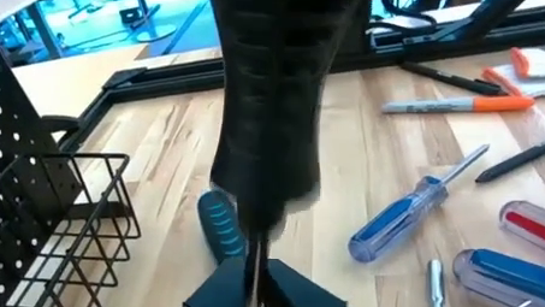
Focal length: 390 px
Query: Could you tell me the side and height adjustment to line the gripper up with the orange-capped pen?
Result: right 0.229 m, then up 0.021 m
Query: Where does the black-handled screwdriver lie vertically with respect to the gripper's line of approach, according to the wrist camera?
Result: up 0.050 m
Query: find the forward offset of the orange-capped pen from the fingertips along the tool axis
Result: 0.317 m
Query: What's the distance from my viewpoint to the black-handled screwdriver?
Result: 0.076 m
